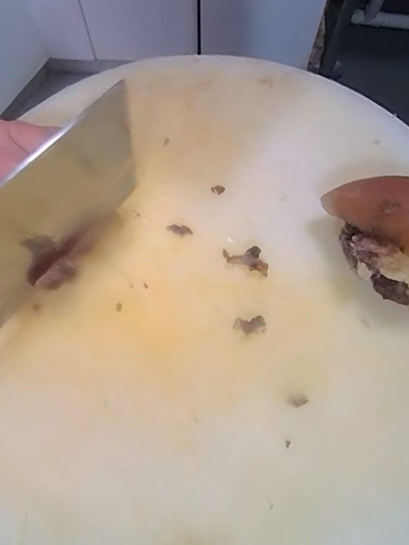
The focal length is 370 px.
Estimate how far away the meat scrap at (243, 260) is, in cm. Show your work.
Opposite edges: (222, 250), (268, 267)
Physical size ≈ 3.0 cm
Size in the image = √((268 − 222)² + (267 − 250)²) = 49 px
Distance = focal length × physical size ÷ size in the image = 370 × 3.0 ÷ 49 = 22.7 cm
